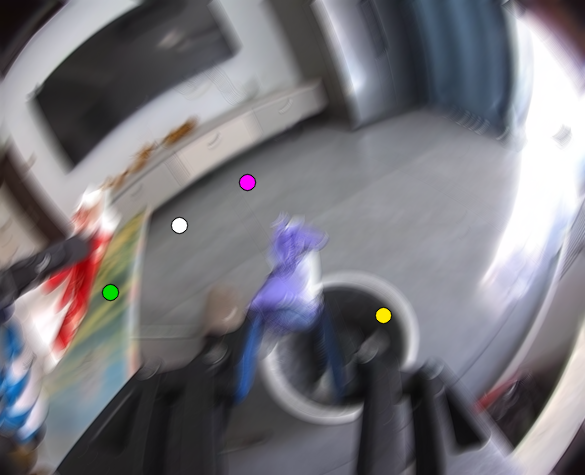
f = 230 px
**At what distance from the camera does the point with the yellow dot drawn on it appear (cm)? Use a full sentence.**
From the viewpoint of this photo, the point with the yellow dot drawn on it is 39 centimeters away.

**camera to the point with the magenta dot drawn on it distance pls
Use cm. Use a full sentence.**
From where the picture was taken, the point with the magenta dot drawn on it is about 134 centimeters away.

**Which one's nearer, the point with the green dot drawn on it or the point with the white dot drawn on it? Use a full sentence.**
Between the point with the green dot drawn on it and the point with the white dot drawn on it, the one closer to the camera is the point with the green dot drawn on it.

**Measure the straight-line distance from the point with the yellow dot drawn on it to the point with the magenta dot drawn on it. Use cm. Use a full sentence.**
As the crow flies, the point with the yellow dot drawn on it to the point with the magenta dot drawn on it is 119 centimeters.

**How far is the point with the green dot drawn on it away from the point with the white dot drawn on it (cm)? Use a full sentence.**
A straight line from the point with the green dot drawn on it to the point with the white dot drawn on it would be 112 centimeters long.

